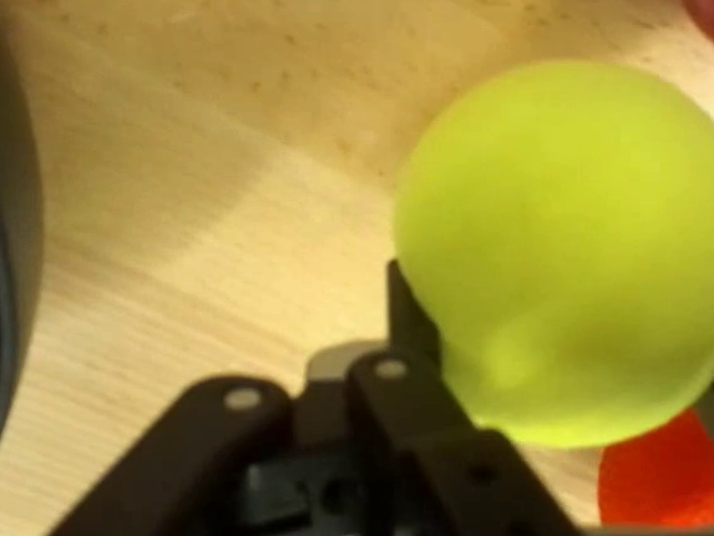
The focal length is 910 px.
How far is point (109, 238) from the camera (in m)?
0.203
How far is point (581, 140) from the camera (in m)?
0.138
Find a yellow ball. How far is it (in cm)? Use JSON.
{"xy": [578, 241], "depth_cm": 13.5}
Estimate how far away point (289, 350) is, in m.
0.218
